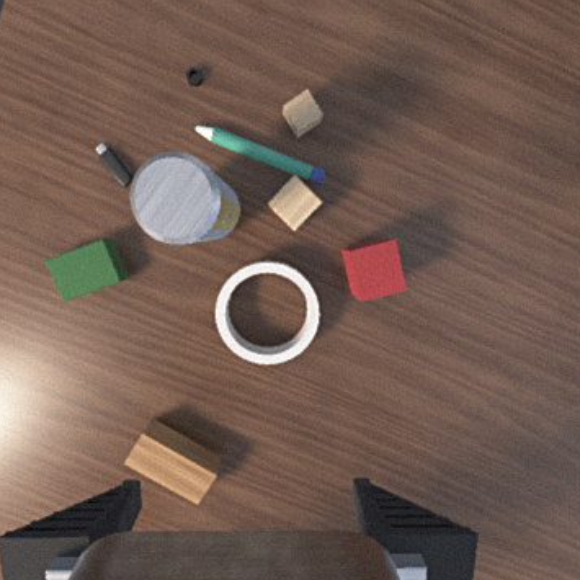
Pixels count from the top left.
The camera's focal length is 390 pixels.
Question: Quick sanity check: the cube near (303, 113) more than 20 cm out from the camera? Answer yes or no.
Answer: yes

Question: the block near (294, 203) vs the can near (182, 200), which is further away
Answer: the block

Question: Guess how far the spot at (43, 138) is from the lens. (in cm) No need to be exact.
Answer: 34 cm

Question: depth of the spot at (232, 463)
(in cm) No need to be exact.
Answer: 39 cm

